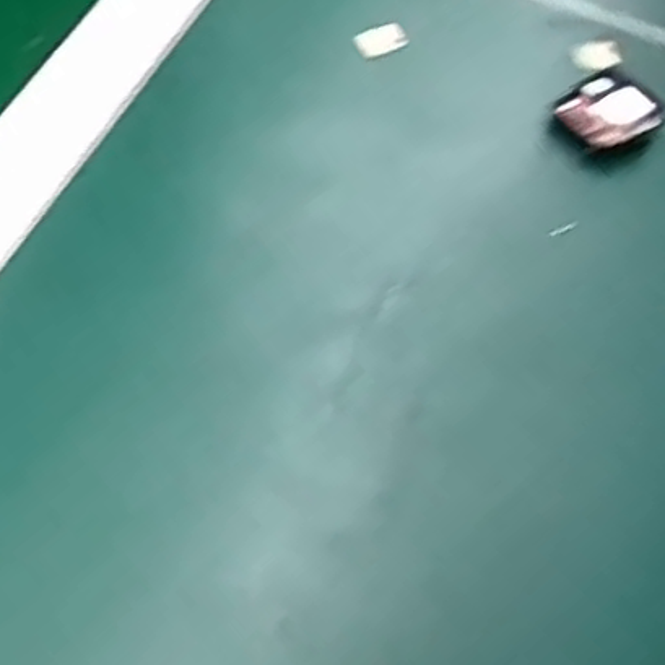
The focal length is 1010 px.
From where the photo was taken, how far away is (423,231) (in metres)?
0.448

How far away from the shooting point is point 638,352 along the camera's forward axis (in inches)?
17.17

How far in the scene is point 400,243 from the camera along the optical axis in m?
0.451

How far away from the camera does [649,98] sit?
0.466 metres

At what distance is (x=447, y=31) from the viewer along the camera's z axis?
485 mm

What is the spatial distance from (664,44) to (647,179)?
0.300 feet

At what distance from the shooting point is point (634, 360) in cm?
43.7

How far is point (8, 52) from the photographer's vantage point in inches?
25.49

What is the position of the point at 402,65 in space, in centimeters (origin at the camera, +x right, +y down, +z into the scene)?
(3.3, -12.7, 47.3)

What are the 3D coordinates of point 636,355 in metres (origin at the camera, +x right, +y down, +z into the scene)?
(0.125, 0.008, 0.437)

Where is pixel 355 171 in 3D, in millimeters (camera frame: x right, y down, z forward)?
(10, -74, 460)

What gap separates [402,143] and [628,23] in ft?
0.457

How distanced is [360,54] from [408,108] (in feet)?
0.123

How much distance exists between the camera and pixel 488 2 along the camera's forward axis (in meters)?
0.495

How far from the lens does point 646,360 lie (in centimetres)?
43.6

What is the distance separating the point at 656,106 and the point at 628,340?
0.366ft
